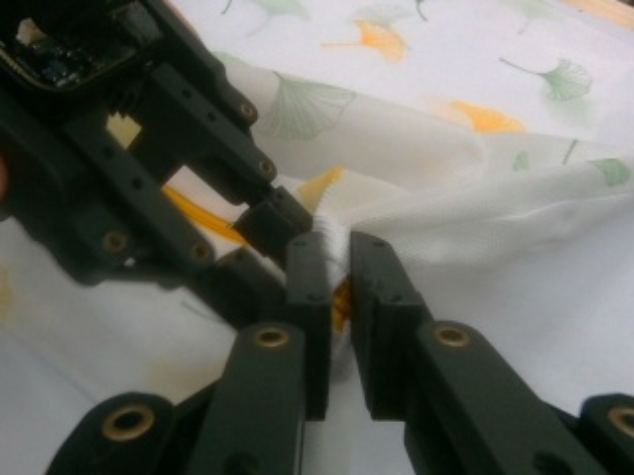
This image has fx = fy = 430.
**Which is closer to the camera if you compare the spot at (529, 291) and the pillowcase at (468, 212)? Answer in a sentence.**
Between the spot at (529, 291) and the pillowcase at (468, 212), the one closer to the camera is the pillowcase at (468, 212).

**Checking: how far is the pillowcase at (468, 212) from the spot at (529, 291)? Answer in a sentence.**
The distance of the pillowcase at (468, 212) from the spot at (529, 291) is about 7.6 cm.

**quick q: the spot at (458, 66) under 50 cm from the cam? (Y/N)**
Y.

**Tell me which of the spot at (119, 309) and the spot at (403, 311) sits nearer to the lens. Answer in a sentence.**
Between the spot at (119, 309) and the spot at (403, 311), the one more in the foreground is the spot at (403, 311).

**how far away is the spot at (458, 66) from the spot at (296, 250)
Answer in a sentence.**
A string stretched from the spot at (296, 250) to the spot at (458, 66) would measure 27.5 cm.

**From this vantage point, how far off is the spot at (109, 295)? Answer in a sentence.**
The spot at (109, 295) sits 18.9 cm from the camera.

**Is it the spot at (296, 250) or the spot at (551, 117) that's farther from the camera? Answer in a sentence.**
Of the spot at (296, 250) and the spot at (551, 117), the more remote from the camera is the spot at (551, 117).

